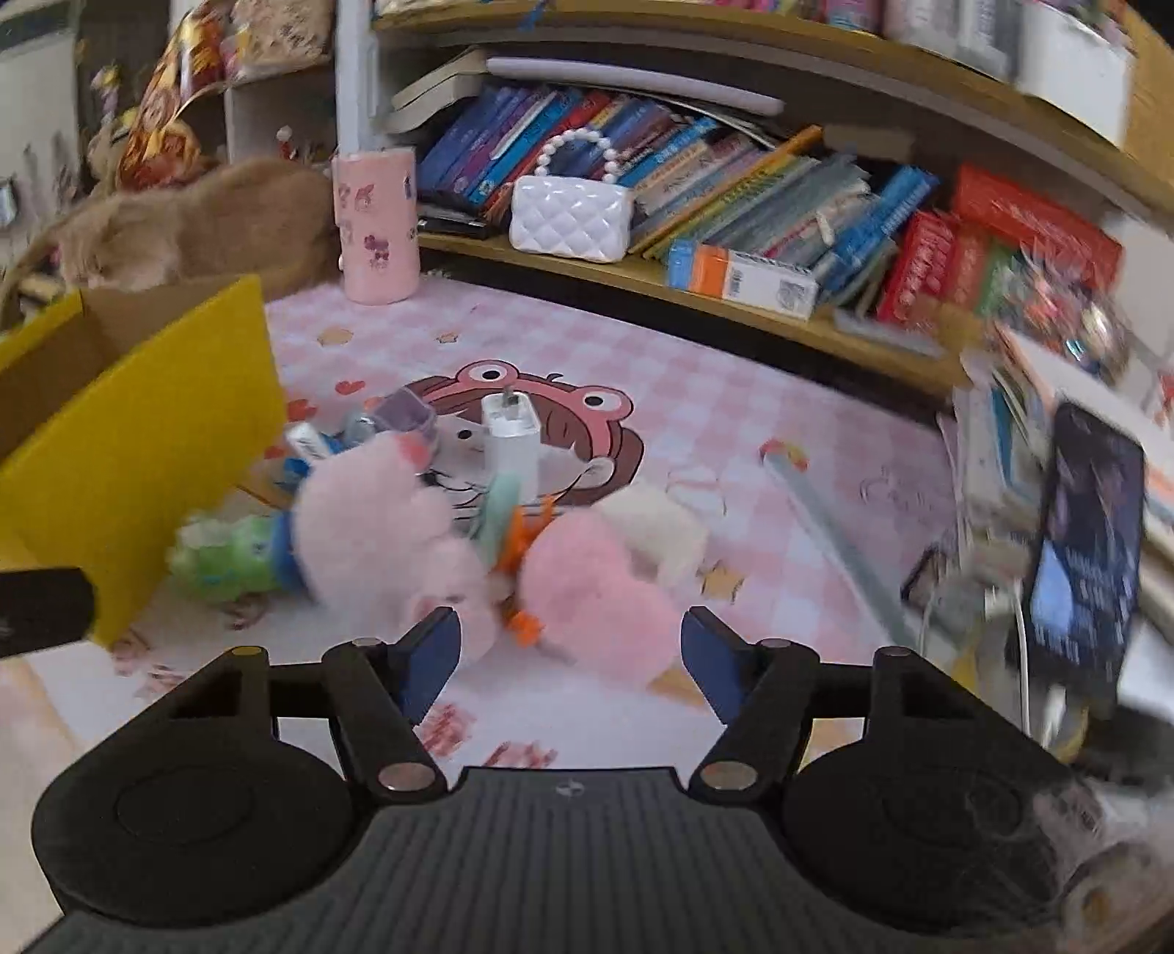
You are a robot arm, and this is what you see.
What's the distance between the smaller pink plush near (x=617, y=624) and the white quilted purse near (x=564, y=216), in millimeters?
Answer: 455mm
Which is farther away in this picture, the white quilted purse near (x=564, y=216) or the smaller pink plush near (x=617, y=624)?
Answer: the white quilted purse
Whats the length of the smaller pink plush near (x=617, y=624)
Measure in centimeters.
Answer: 7.8cm
